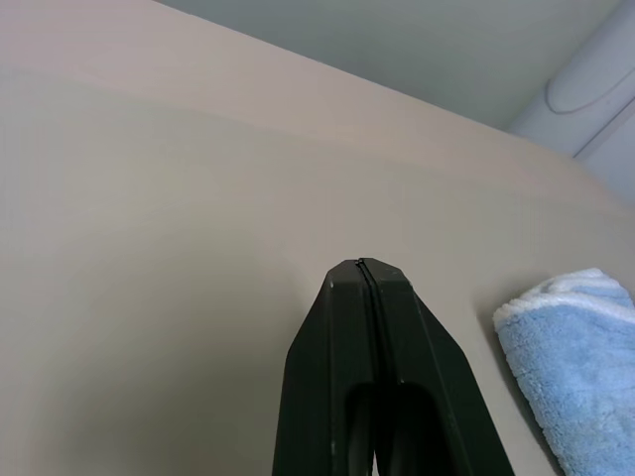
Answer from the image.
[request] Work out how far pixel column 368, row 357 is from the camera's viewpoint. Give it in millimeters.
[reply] About 62 mm from the camera.
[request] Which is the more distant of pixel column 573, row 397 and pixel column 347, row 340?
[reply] Farther: pixel column 573, row 397
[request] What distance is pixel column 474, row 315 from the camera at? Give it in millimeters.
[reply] 218 mm, roughly.
